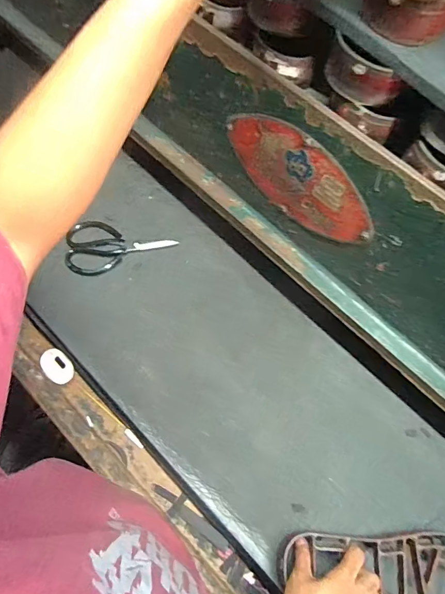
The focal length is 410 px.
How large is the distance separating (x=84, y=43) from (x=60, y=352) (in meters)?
0.506

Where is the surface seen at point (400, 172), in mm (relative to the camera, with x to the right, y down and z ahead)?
(180, -125, 438)

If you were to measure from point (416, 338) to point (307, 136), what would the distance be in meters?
0.299

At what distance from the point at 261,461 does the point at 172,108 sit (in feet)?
1.801

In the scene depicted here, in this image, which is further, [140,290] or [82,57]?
[140,290]

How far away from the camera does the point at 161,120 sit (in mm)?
682

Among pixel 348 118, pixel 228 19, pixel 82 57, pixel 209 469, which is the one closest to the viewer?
pixel 82 57

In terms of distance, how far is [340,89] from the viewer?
1.449 ft

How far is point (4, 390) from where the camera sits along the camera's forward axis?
0.953 feet

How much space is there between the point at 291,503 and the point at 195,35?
0.617 meters

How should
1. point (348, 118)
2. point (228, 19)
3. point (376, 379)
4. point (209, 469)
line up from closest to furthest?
point (348, 118) < point (228, 19) < point (209, 469) < point (376, 379)

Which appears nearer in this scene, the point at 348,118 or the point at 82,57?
the point at 82,57

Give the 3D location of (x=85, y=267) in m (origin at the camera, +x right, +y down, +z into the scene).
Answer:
(-0.233, -0.049, 0.678)

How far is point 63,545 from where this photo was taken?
0.293 meters

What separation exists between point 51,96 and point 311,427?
0.536 meters

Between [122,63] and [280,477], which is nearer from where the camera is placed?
[122,63]

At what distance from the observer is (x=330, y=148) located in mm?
473

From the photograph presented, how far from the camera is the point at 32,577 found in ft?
0.732

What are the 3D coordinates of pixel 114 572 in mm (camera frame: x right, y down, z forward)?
(-93, 237, 329)

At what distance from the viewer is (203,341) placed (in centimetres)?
65.6

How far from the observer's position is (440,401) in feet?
1.857

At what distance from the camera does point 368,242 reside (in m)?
0.520

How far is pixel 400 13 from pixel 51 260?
1.843ft
